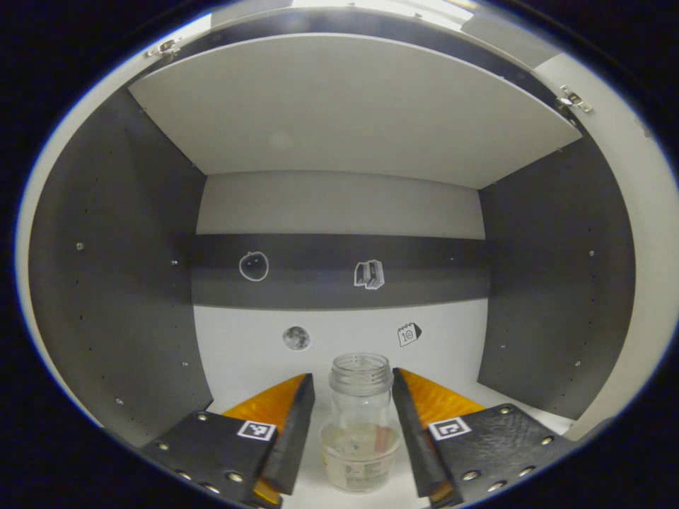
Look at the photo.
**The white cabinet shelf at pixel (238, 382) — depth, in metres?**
0.293 m.

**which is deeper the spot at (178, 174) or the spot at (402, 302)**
The spot at (402, 302).

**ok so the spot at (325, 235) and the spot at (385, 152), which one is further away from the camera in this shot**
The spot at (325, 235).

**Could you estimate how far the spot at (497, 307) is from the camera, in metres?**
0.326 m.

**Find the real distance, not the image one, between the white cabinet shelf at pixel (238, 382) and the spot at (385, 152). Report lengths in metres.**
0.465 m.

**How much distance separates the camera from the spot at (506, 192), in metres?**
0.303 m.

